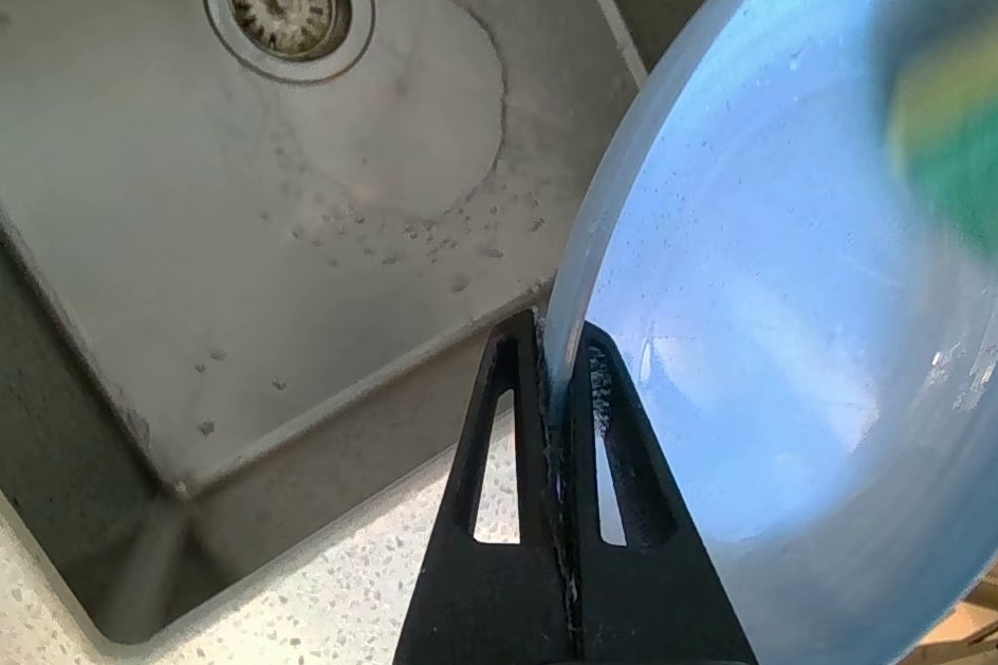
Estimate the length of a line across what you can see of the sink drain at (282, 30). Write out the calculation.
True size ≈ 11.1 cm
Edges: (215, 30), (372, 30)
Size in the image = 372 - 215 = 157 px
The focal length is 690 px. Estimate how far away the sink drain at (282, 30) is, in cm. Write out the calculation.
Distance = focal length * true size / size in the image = 690 * 11.1 / 157 = 48.8 cm
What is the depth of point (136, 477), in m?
0.425
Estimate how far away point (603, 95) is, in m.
0.565
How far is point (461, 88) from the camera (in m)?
0.527
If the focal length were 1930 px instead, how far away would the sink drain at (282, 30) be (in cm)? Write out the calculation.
Distance = focal length * true size / size in the image = 1930 * 11.1 / 157 = 136.5 cm
